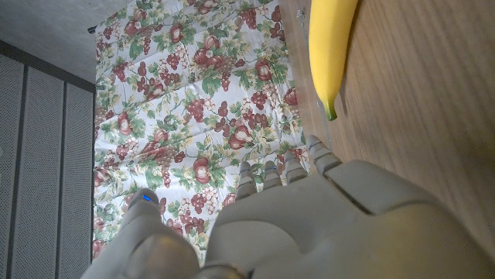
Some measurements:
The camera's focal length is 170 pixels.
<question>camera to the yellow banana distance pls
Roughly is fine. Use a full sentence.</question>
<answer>Looking through the camera, the yellow banana is about 16 cm away.</answer>
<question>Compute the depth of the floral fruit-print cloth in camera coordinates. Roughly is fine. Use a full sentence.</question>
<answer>Relative to the camera, the floral fruit-print cloth sits at a depth of 70 cm.</answer>
